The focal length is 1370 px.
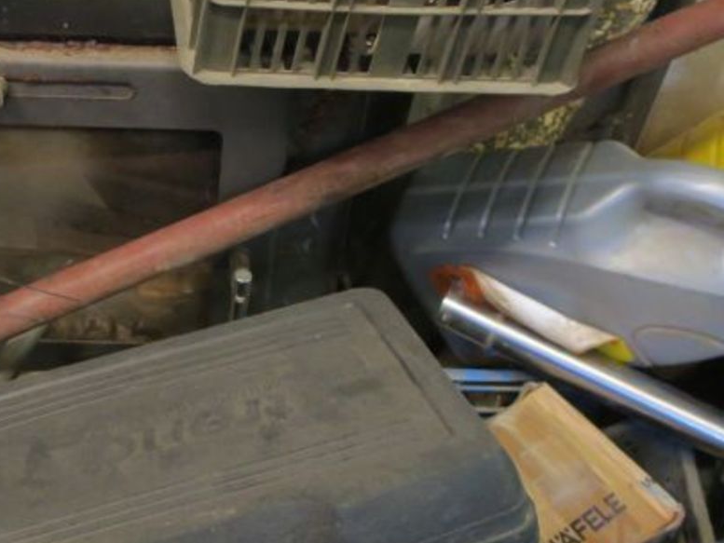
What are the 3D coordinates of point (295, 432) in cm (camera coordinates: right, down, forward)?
(-6, 14, 120)

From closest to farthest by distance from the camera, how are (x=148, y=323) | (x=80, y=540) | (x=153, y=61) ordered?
(x=80, y=540)
(x=153, y=61)
(x=148, y=323)

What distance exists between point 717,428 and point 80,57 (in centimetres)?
87

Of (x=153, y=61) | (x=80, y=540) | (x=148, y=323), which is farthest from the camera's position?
(x=148, y=323)

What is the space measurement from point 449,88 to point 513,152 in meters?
0.47

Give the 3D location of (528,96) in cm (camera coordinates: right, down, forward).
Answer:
(16, -17, 141)

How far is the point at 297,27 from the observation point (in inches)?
49.2

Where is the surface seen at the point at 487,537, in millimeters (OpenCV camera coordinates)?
(109, 231, 1196)

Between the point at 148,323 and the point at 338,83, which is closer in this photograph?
the point at 338,83

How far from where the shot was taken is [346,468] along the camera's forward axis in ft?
3.83

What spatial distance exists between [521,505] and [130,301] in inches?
24.2

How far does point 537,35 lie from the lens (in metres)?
1.30

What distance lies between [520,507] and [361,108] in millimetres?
497

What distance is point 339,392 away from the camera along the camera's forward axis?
1243 mm

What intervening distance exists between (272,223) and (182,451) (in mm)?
331

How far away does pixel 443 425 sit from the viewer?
1218 mm

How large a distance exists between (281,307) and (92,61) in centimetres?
34

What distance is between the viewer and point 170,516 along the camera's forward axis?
3.70 feet

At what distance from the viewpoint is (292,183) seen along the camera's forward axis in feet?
4.73

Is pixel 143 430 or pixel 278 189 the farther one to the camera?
pixel 278 189

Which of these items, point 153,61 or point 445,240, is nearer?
point 153,61

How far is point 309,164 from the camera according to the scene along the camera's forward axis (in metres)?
1.52

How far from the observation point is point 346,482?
116 cm
